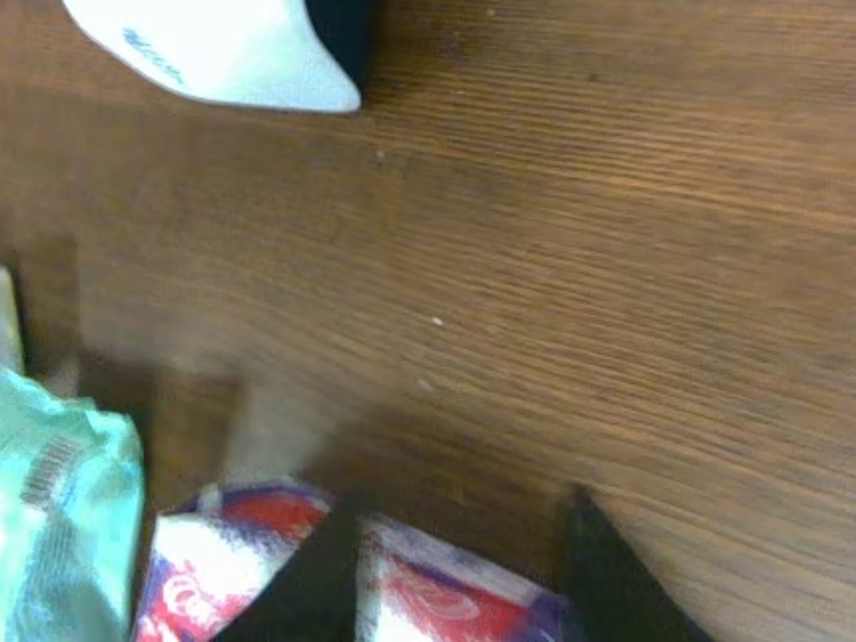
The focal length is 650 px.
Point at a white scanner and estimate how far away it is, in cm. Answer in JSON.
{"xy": [230, 4], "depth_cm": 17.5}
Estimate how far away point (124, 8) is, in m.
0.189
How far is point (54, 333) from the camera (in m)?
0.271
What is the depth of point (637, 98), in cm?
19.7
